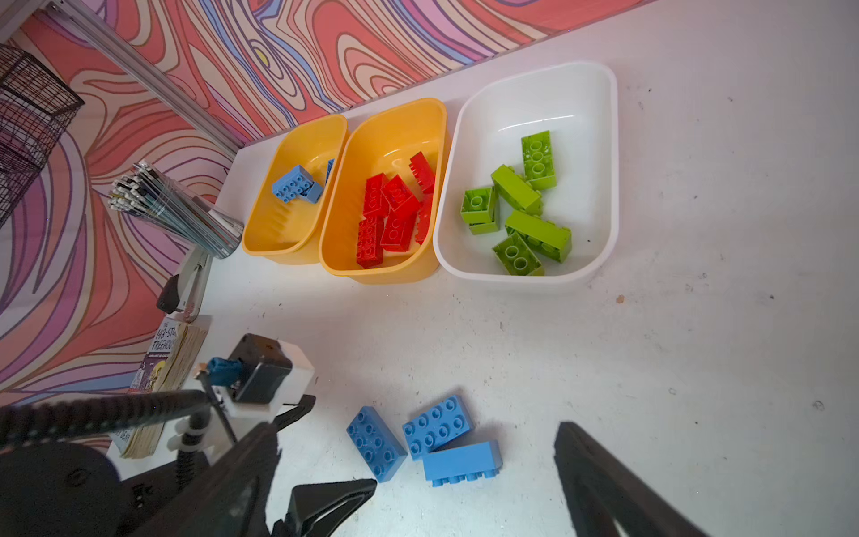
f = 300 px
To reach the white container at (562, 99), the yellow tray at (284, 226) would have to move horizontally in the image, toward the right.
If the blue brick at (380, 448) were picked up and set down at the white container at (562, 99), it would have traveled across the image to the right.
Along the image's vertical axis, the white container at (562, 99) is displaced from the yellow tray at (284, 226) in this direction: up.
